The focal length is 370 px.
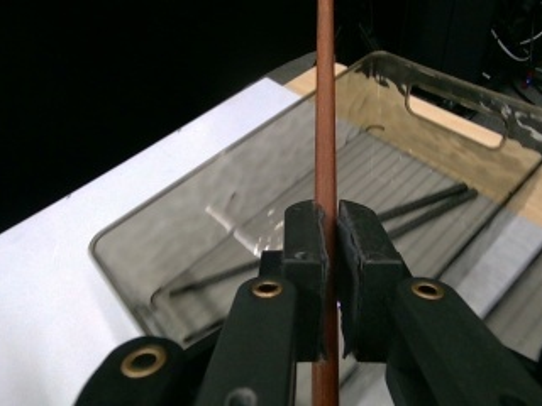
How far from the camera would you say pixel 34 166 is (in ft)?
2.16

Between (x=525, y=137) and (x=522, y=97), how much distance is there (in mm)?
1329

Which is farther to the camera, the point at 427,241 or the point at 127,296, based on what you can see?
the point at 427,241

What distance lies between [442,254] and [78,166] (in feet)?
2.21

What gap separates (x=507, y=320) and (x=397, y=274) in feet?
0.65

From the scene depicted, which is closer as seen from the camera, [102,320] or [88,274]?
[102,320]

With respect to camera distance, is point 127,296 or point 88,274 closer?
point 127,296

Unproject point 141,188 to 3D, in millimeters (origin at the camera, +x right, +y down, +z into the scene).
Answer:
(-121, -14, 352)

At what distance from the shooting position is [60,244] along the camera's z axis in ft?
1.06

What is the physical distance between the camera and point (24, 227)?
0.34 metres

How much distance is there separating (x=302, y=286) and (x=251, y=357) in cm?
2.3

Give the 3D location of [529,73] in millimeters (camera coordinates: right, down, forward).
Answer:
(947, -476, 1293)

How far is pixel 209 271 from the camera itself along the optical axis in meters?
0.28

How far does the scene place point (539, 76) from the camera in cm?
131.0

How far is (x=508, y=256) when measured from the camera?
0.24 m

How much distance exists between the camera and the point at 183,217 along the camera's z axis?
0.843ft

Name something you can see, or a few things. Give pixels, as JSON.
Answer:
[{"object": "chopstick", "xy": [324, 109]}]

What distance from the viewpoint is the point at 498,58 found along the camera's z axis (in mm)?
1246
